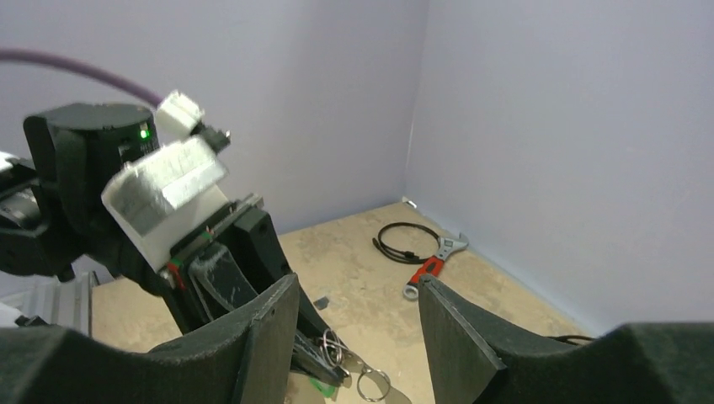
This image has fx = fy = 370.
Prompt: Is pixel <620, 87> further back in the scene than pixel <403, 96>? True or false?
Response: False.

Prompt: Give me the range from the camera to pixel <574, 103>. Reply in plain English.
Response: Looks like 60.2 cm.

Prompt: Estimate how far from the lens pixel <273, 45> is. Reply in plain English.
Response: I'd estimate 67.3 cm.

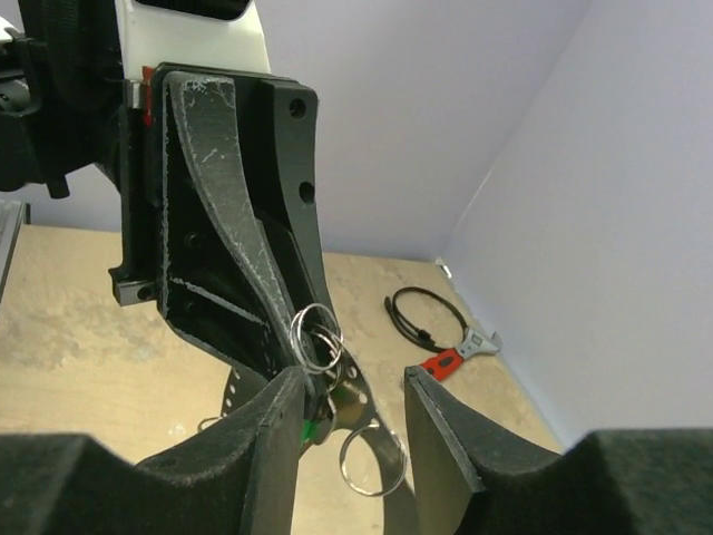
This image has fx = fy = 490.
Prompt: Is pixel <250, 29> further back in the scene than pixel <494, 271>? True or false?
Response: False.

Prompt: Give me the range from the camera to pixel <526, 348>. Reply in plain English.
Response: Looks like 81.6 cm.

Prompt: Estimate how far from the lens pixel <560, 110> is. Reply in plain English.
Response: I'd estimate 79.8 cm.

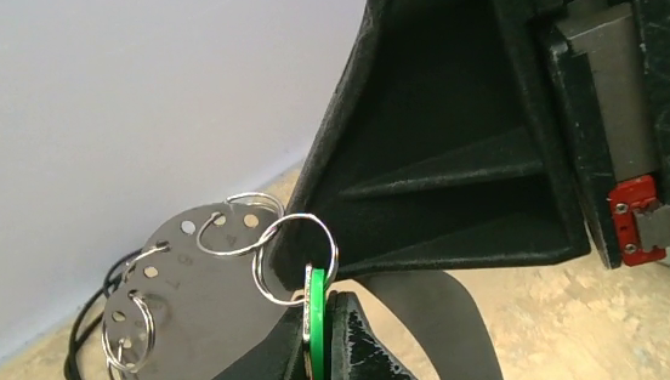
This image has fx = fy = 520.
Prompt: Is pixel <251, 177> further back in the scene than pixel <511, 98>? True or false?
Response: True.

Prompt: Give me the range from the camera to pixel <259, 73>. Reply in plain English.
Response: Looks like 72.5 cm.

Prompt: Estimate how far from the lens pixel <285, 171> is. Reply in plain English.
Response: I'd estimate 78.6 cm.

